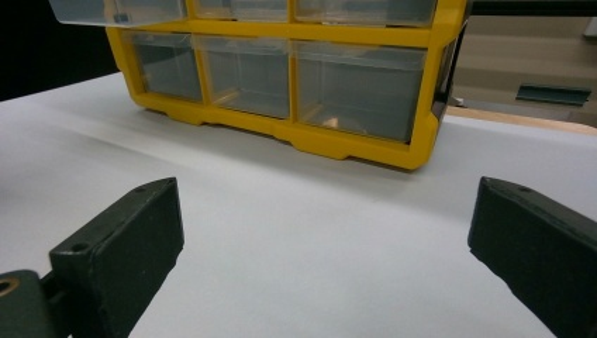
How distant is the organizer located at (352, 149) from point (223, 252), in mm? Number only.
150
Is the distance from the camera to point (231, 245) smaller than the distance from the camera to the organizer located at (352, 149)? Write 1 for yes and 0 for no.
1
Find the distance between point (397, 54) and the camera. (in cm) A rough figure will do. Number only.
23
